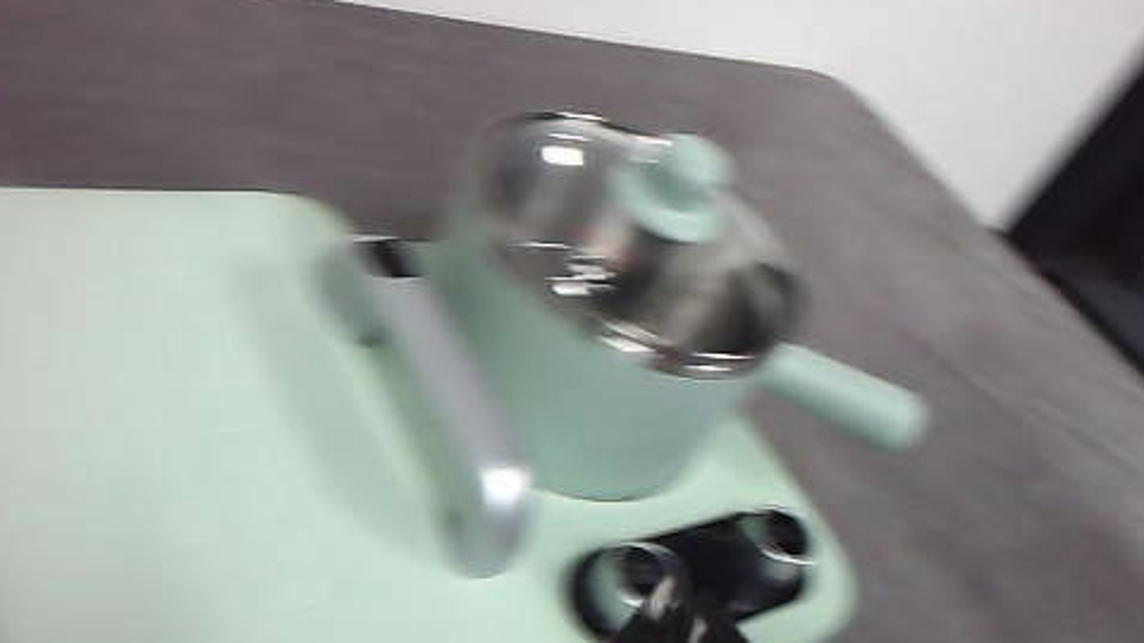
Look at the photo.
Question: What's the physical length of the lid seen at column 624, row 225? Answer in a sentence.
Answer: End to end, the lid seen at column 624, row 225 spans about 14.9 cm.

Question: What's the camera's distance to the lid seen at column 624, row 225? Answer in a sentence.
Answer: From the lens, the lid seen at column 624, row 225 is about 44.5 cm away.

